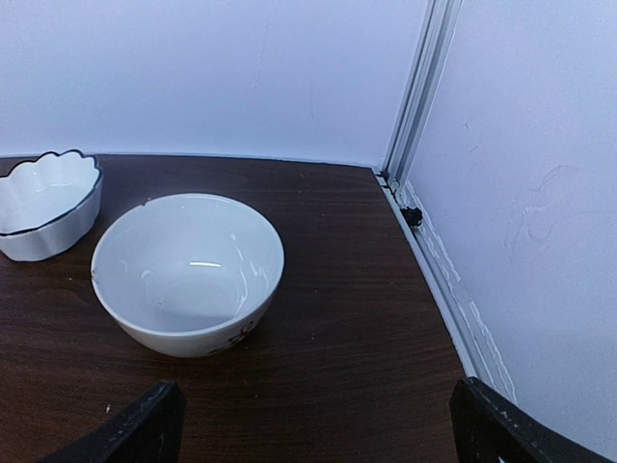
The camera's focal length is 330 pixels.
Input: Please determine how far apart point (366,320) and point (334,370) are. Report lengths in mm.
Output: ~53 millimetres
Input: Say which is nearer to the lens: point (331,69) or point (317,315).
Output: Point (317,315)
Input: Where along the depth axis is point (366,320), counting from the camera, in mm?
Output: ~245 millimetres
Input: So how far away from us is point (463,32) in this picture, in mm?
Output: ~316 millimetres
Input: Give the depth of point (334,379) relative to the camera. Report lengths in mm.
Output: ~202 millimetres
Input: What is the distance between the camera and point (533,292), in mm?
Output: ~227 millimetres
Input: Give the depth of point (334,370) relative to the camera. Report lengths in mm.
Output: ~208 millimetres
